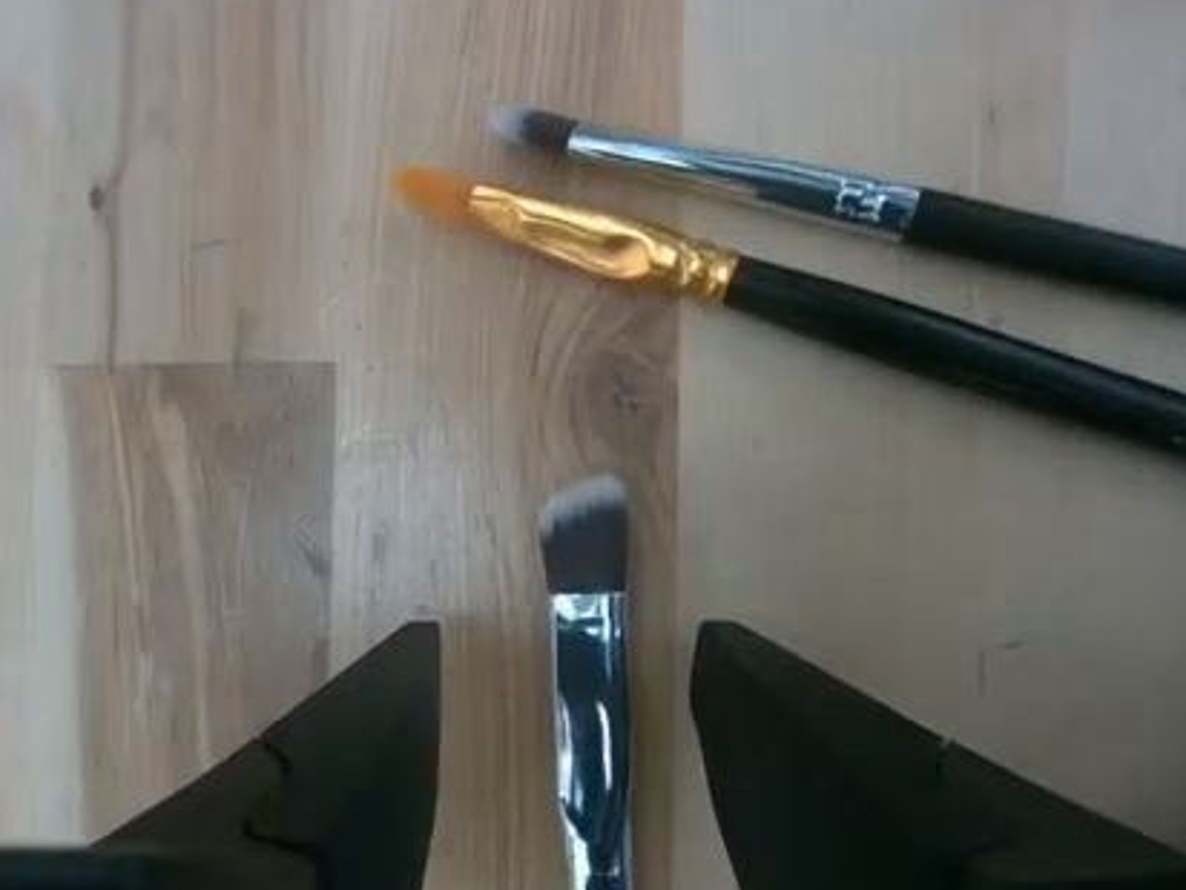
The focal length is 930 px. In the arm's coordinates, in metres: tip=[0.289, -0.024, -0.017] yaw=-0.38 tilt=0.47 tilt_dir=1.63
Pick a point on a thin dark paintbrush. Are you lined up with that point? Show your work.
Thin dark paintbrush: at (584, 716)
Going straight down, the gripper lands at: (591, 650)
Offset right in the picture ≈ 0.000 m
Offset up in the picture ≈ -0.008 m
Picture right, in the arm's axes = (cos(yaw), sin(yaw)) = (cos(-0.38), sin(-0.38)) = (0.929, -0.371)
Picture up, in the arm's axes = (-sin(yaw), cos(yaw)) = (0.371, 0.929)
Move = offset right × picture right + offset up × picture up = 0.000 × (0.929, -0.371) + (-0.008) × (0.371, 0.929) = (-0.003, -0.007) m
New position = tip + move = (0.289, -0.024) + (-0.003, -0.007) = (0.286, -0.031) m
Length of the move = √((-0.003)² + (-0.007)²) = 0.008 m
Lined up (within 0.02 m)? 0.008 < 0.02, so yes
